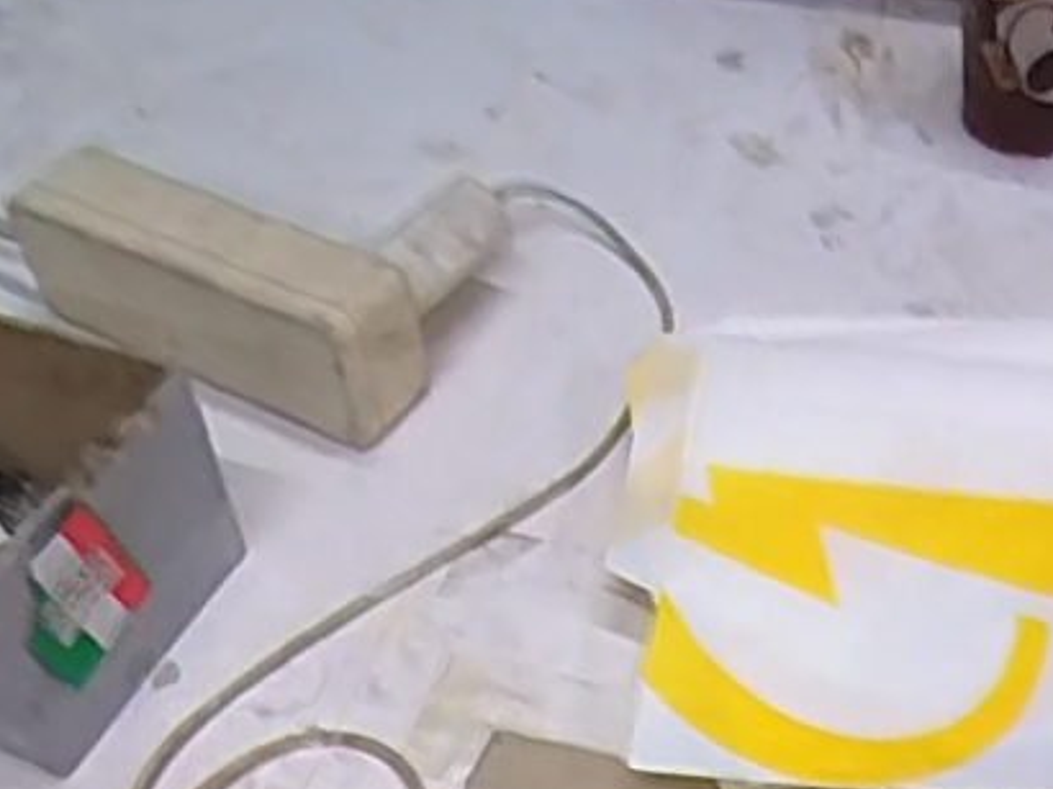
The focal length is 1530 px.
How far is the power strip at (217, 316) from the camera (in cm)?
56.3
